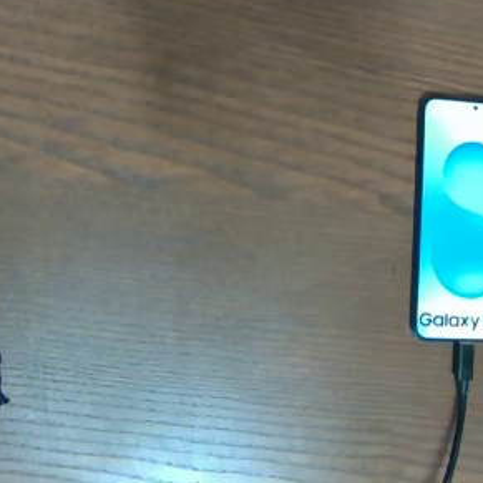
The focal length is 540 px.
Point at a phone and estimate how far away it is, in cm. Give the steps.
Position in the image: (468, 284)
Edge pixels: (464, 339), (474, 97)
Span in pixels = sqrt((474 - 464)^2 + (339 - 97)^2) = 242 px
Real span: about 15.9 cm
Distance = focal length * real span / span in pixels = 540 * 15.9 / 242 = 35.5 cm
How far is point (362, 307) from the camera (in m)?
0.34
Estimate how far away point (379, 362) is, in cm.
34.3
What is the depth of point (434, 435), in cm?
34.6
